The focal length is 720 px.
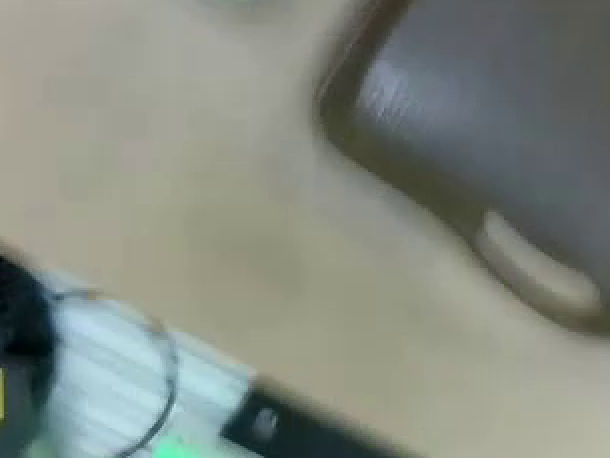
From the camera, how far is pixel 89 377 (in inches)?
19.67

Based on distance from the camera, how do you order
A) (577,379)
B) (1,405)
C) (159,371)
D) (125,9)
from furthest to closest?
(159,371) → (1,405) → (577,379) → (125,9)

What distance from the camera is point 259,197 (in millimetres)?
335

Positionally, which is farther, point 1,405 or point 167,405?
point 167,405

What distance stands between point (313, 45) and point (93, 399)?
0.316 m

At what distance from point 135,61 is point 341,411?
7.88 inches

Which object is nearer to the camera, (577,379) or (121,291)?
(121,291)

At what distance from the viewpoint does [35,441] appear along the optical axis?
473mm

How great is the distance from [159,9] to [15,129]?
86 mm

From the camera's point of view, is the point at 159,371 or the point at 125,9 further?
the point at 159,371

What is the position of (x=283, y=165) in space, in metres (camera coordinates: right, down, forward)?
(-0.010, -0.029, 0.333)

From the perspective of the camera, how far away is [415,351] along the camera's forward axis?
0.360 metres

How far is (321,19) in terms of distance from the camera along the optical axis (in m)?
0.318

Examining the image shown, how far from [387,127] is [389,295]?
8.2 cm

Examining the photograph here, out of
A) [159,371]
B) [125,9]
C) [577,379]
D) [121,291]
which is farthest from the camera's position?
[159,371]

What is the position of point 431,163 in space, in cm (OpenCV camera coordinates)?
(5.9, -3.1, 33.6)

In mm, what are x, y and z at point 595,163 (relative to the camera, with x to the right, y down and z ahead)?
(144, -35, 343)

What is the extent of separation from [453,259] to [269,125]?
11.0 centimetres

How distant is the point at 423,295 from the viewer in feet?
1.160

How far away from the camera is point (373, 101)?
328 millimetres

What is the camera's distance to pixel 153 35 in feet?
1.027

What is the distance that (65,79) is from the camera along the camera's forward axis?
0.314 meters

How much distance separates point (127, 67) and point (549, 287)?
229 millimetres
